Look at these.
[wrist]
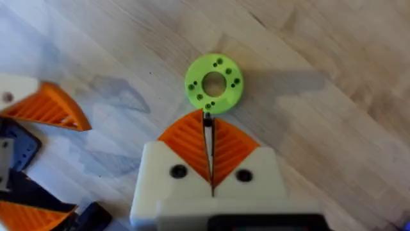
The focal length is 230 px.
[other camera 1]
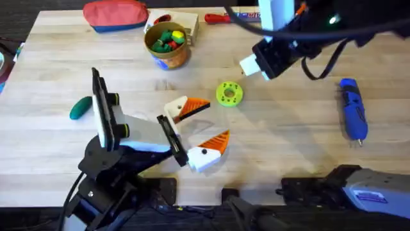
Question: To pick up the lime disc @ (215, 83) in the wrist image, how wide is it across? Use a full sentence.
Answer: Measured across, the lime disc @ (215, 83) in the wrist image comes to 8.7 cm.

